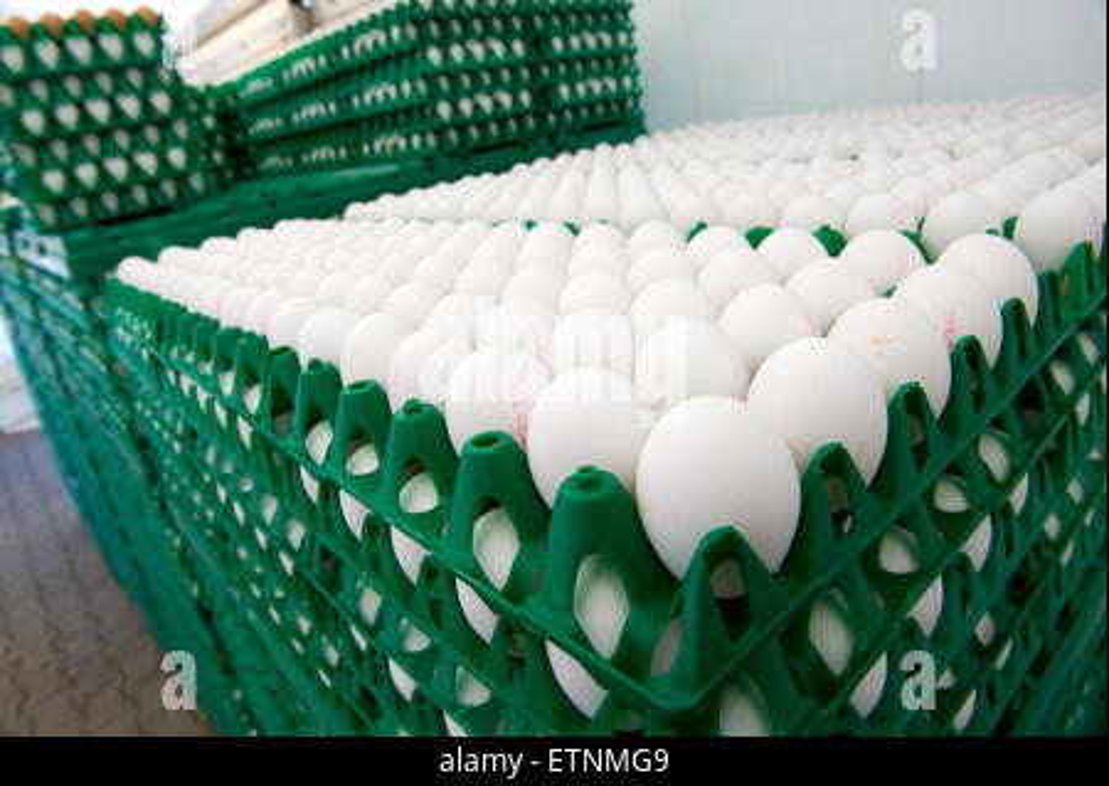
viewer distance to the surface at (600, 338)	310 mm.
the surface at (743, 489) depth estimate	234 mm.
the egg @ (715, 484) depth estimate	235 mm.
